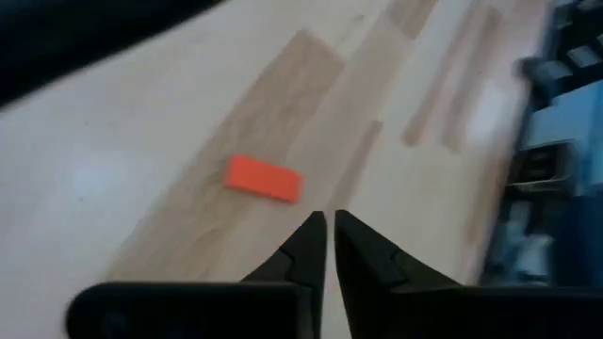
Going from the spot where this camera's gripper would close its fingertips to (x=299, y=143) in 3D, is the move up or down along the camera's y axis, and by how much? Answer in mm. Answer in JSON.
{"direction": "up", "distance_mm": 40}

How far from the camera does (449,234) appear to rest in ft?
0.831

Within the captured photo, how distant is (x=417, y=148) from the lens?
26.2 cm

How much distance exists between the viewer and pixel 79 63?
177 millimetres

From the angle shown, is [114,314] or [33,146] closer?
[114,314]

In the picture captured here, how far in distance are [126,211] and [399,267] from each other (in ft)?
0.520

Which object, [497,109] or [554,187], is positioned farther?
[497,109]

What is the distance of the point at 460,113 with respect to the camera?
293 mm

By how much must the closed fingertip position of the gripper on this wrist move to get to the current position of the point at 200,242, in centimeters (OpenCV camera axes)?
(-7.1, 2.2, 7.0)

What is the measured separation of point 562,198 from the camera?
9.51 inches

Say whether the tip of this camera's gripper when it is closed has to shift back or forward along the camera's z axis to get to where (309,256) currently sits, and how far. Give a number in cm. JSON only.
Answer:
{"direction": "back", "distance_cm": 3.9}

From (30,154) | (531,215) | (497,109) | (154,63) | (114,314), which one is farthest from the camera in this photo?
(497,109)

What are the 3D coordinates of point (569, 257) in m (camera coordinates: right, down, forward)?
(0.203, 0.065, 0.230)

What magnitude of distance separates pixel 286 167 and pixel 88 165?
0.117m

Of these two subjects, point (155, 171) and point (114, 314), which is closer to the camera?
point (114, 314)

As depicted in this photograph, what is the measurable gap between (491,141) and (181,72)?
287mm

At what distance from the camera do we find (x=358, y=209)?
0.742ft

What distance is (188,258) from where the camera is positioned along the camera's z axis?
0.576 ft

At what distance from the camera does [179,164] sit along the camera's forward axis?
186 mm

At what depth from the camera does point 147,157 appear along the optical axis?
0.180 m

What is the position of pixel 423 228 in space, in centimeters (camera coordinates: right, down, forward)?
(9.6, 4.5, 24.4)

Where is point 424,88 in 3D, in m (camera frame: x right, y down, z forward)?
(0.112, -0.078, 0.282)

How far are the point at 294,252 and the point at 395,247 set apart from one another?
2.5cm

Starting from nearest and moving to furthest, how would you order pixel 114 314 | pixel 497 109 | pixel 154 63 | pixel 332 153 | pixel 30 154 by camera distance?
pixel 114 314, pixel 30 154, pixel 154 63, pixel 332 153, pixel 497 109

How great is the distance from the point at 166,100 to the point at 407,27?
233mm

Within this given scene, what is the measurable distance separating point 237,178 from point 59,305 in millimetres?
109

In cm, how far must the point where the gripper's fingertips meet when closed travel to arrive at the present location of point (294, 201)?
9.9
